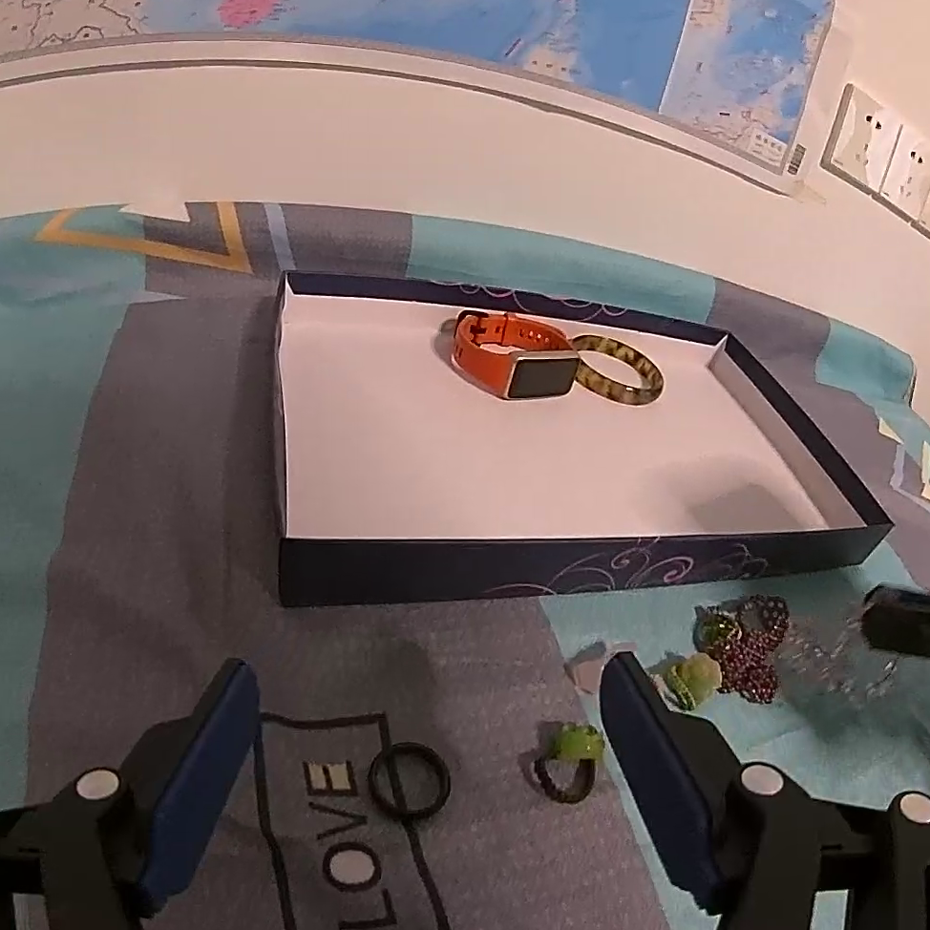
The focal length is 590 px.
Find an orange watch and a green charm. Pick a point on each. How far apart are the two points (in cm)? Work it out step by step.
Orange watch: pixel (542, 362), depth ~ 27.4 cm
Green charm: pixel (579, 741), depth ~ 15.7 cm
Offset in the image plane ~ 13.9 cm
Depth offset = 27.4 - 15.7 = 11.7 cm
Straight-line distance = sqrt(offset in the image plane**2 + depth offset**2) = sqrt(13.9**2 + 11.7**2) = 18.2 cm
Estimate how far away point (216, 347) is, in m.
0.272
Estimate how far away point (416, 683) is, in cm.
17.1
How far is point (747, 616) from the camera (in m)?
0.208
